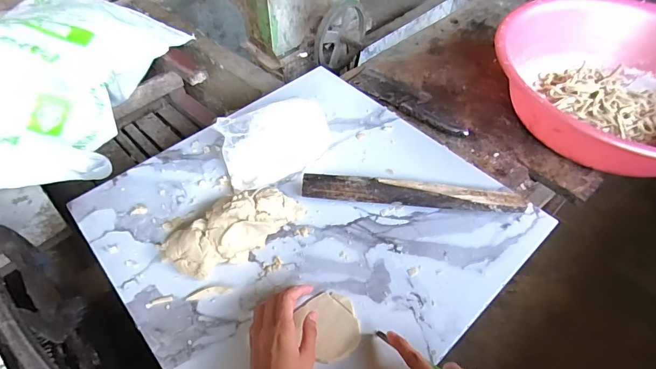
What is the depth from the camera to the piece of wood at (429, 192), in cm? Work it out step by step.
Edges: (302, 184), (528, 202)
Actual size across the view ~ 31.8 cm
Size in the image = sqrt((528 - 302)**2 + (202 - 184)**2) = 227 px
Focal length ~ 380 px
Distance from the camera = focal length * actual size / size in the image = 380 * 31.8 / 227 = 53.2 cm
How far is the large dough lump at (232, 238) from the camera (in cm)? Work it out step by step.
Edges: (179, 272), (287, 195)
Actual size across the view ~ 17.0 cm
Size in the image = sqrt((287 - 179)**2 + (272 - 195)**2) = 133 px
Distance from the camera = focal length * actual size / size in the image = 380 * 17.0 / 133 = 48.6 cm
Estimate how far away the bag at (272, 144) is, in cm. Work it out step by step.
Edges: (223, 158), (329, 128)
Actual size across the view ~ 16.5 cm
Size in the image = sqrt((329 - 223)**2 + (158 - 128)**2) = 110 px
Distance from the camera = focal length * actual size / size in the image = 380 * 16.5 / 110 = 57.0 cm
